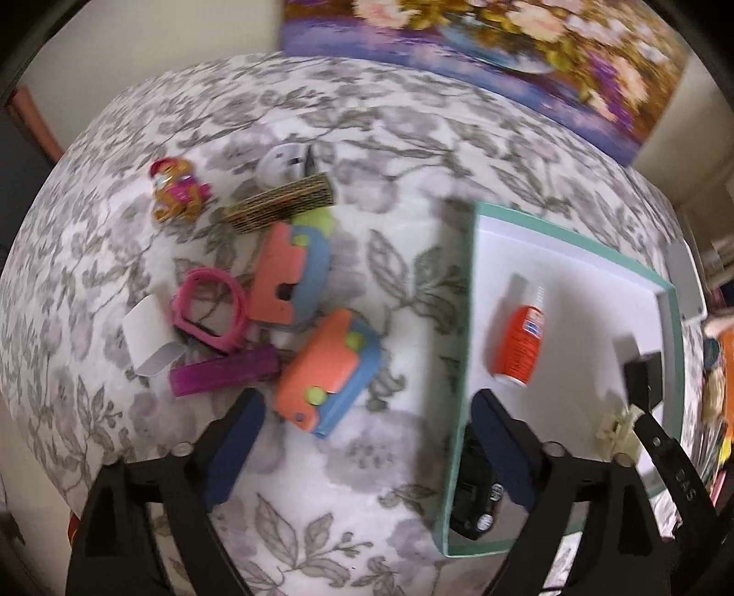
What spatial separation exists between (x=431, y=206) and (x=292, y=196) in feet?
0.351

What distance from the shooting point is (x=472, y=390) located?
167 mm

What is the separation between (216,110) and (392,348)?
0.349m

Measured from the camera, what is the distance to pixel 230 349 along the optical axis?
160 millimetres

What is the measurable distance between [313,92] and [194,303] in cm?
27.1

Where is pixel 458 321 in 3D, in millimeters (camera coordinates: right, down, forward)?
(62, 4, 183)

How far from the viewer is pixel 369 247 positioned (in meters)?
0.194

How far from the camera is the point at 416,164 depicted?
0.710ft

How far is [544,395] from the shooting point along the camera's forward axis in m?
0.167

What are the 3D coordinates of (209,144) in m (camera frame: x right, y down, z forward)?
(-0.152, -0.167, 0.207)

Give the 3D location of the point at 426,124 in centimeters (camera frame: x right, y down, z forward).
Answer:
(6.0, -19.0, 22.9)

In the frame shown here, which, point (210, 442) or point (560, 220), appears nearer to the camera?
point (210, 442)

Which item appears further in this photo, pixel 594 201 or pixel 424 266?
pixel 594 201

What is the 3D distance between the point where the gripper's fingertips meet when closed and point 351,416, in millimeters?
43

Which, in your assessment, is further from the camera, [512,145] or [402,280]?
[512,145]

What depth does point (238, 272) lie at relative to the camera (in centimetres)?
18.5

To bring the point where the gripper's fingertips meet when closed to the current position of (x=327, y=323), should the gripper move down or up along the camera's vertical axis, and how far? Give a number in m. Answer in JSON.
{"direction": "up", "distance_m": 0.030}

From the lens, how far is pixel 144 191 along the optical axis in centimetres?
20.4

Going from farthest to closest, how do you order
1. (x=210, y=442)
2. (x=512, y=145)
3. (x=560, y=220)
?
(x=512, y=145), (x=560, y=220), (x=210, y=442)

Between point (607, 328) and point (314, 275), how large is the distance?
250mm

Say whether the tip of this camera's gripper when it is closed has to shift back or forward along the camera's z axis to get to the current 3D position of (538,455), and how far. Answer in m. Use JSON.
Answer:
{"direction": "back", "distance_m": 0.066}

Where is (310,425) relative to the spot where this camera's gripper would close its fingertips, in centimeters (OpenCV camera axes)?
(-3.0, 2.5, 1.3)

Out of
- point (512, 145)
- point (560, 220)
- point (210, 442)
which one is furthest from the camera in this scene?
point (512, 145)

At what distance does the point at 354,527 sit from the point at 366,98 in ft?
1.290

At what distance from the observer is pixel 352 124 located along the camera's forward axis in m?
0.230

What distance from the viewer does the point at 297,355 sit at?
15.8cm

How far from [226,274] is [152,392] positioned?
0.348 feet
